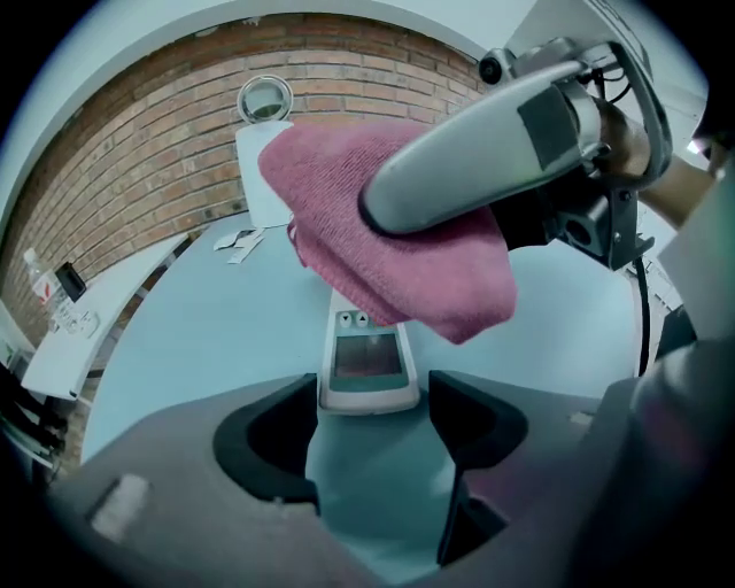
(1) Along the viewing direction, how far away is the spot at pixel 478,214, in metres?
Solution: 0.074m.
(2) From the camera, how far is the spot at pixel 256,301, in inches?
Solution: 6.3in.
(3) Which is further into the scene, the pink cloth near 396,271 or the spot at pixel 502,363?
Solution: The spot at pixel 502,363.
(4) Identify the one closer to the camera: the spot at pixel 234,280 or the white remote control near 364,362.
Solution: The white remote control near 364,362.
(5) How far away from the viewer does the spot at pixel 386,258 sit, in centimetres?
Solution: 7.8cm.
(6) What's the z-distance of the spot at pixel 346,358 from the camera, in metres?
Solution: 0.097m.
